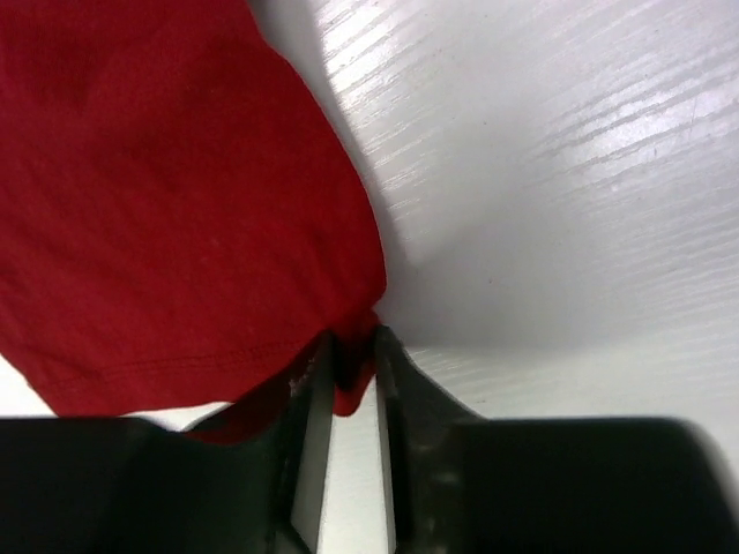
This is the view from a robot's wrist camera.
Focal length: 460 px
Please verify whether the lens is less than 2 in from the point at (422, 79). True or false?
false
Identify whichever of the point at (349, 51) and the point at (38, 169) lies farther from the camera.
the point at (38, 169)
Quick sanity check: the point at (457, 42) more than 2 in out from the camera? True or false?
true
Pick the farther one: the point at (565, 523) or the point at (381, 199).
the point at (381, 199)
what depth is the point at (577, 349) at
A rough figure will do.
~5 in
